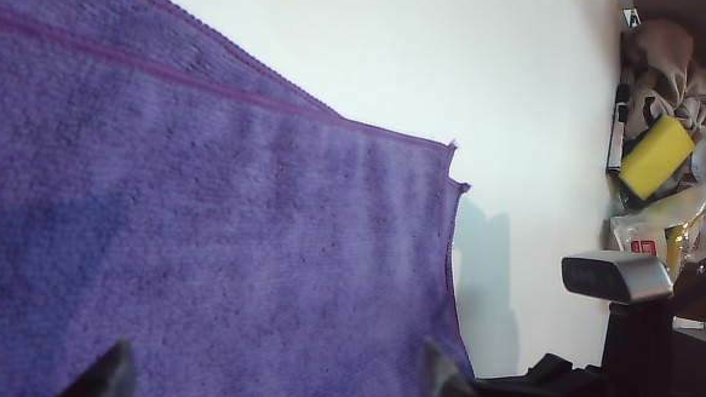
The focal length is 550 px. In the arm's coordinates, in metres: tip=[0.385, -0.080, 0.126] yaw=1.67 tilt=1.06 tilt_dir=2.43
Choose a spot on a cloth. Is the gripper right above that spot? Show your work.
Cloth: pixel (258, 237)
Where the gripper would land: (26, 303)
Offset right in the image ≈ 0.084 m
Offset up in the image ≈ 0.017 m
Image right, in the arm's axes = (cos(yaw), sin(yaw)) = (cos(1.67), sin(1.67)) = (-0.099, 0.995)
Image up, in the arm's axes = (-sin(yaw), cos(yaw)) = (-0.995, -0.099)
Move = offset right × image right + offset up × image up = 0.084 × (-0.099, 0.995) + 0.017 × (-0.995, -0.099) = (-0.025, 0.082) m
New position = tip + move = (0.385, -0.080) + (-0.025, 0.082) = (0.360, 0.002) m
Distance to move = √((-0.025)² + 0.082²) = 0.086 m
Lined up (within 0.02 m)? 0.086 ≥ 0.02, so no
